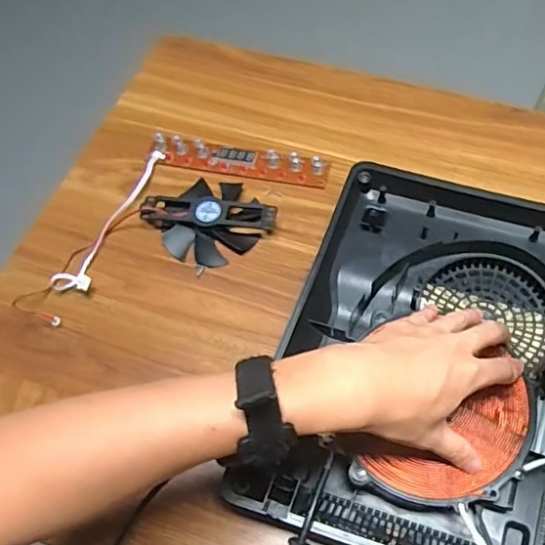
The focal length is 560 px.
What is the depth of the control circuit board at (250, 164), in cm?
62.6
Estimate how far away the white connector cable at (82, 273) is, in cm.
59.9
